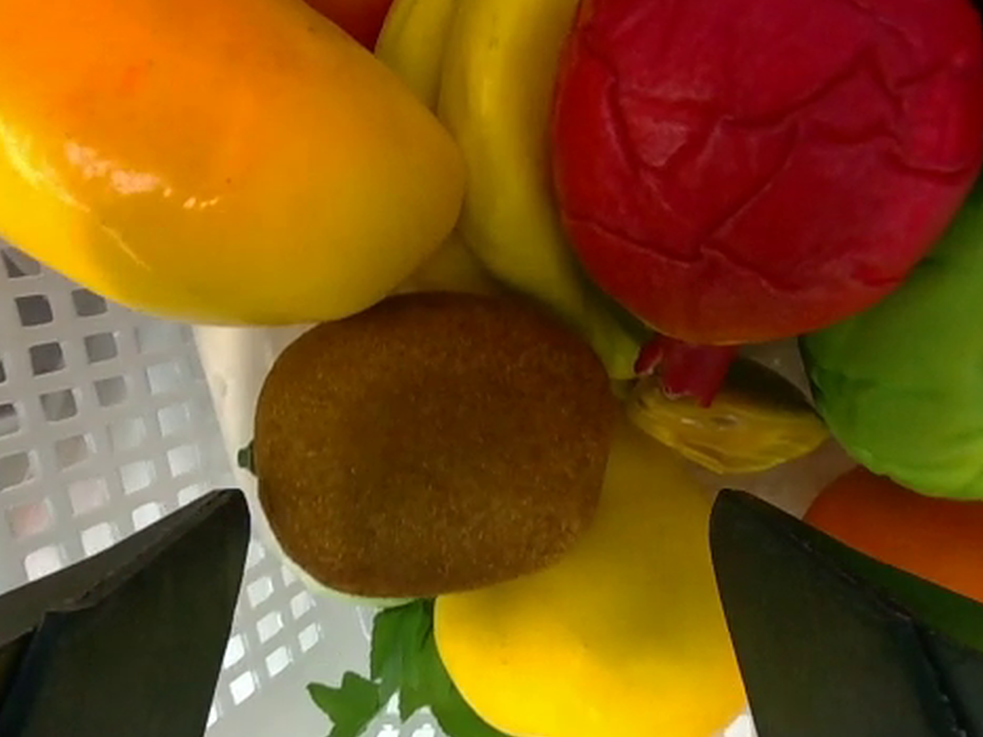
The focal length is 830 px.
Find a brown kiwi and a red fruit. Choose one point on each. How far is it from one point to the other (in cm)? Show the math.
Brown kiwi: at (436, 426), depth ≈ 13.5 cm
Red fruit: at (773, 131), depth ≈ 10.4 cm
Offset across the image ≈ 5.8 cm
Depth offset = 13.5 - 10.4 = 3.1 cm
Total distance = √(offset across the image² + depth offset²) = √(5.8² + 3.1²) = 6.6 cm
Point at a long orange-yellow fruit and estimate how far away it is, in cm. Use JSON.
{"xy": [81, 64], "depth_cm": 10.9}
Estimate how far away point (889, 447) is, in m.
0.15
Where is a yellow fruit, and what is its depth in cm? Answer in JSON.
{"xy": [598, 653], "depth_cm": 16.4}
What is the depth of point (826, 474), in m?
0.19
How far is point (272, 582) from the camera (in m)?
0.23
